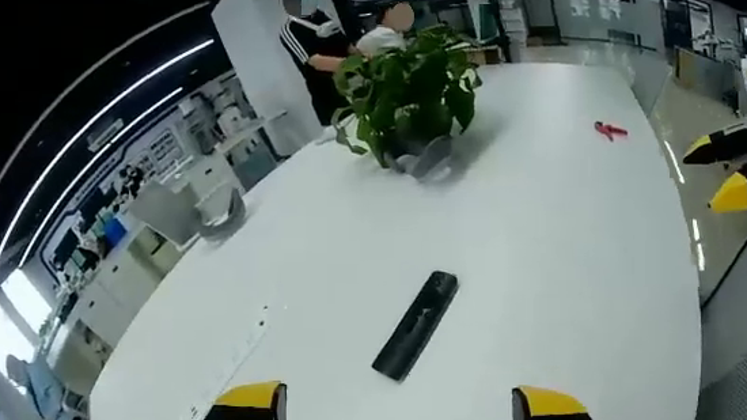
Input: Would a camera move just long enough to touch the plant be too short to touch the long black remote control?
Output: No.
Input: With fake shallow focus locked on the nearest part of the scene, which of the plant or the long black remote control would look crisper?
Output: The long black remote control.
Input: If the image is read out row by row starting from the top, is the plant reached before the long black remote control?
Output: Yes.
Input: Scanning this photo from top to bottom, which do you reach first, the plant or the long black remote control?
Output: The plant.
